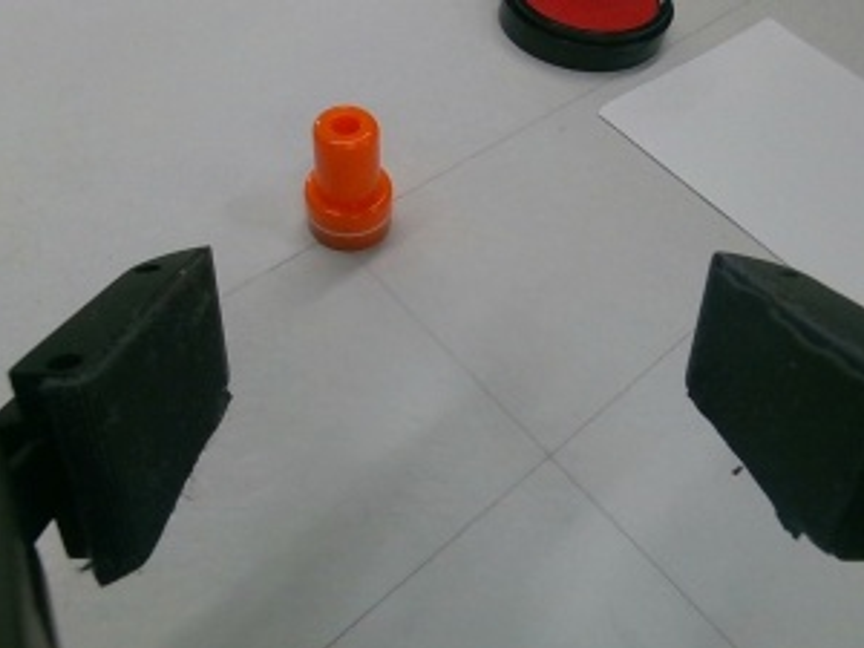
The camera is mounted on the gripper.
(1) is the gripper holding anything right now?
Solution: No, there's nothing between the fingers.
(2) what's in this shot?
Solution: A wrist-camera style view of two dark gripper fingers over a pale surface with thin crossing lines, with a small orange stepped cylinder, part of a red and black round object, and a white sheet.
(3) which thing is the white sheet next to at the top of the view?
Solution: It's next to the round red object with the black base.
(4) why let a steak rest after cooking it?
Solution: Resting lets the juices settle so less runs out when you cut it.
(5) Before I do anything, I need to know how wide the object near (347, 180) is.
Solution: about 2.4 cm
